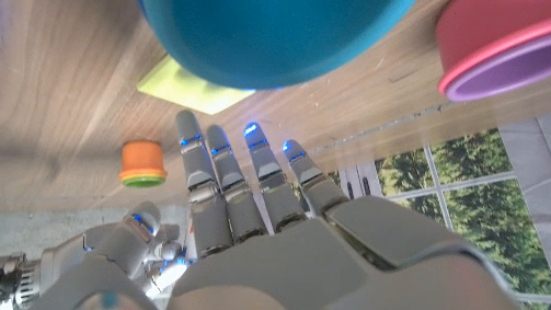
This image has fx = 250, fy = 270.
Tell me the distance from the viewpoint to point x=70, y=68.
~15.7 centimeters
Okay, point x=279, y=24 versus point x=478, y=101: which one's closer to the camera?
point x=279, y=24
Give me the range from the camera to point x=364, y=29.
~8.9 centimeters
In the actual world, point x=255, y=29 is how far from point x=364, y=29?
~4.1 centimeters
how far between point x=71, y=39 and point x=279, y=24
~12.7 centimeters
